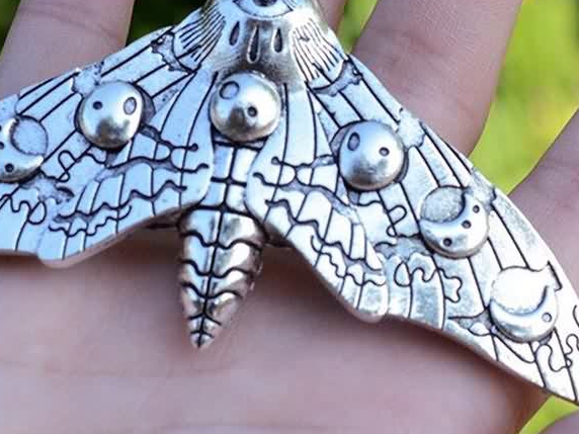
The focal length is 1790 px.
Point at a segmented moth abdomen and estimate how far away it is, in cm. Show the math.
Location: (217, 267)
Opposite edges: (201, 347), (227, 207)
Size in pixels = sqrt((227 - 201)**2 + (347 - 207)**2) = 142 px
Real size ~ 1.5 cm
Depth = focal length * real size / size in pixels = 1790 * 1.5 / 142 = 18.9 cm
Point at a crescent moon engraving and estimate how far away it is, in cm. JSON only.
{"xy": [524, 304], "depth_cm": 19.6}
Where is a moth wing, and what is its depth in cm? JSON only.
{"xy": [20, 159], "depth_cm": 20.8}
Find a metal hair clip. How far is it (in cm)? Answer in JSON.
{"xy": [237, 177], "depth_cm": 20.0}
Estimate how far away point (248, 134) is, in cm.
20.2
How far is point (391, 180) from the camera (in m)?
0.202
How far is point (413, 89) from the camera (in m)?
0.224
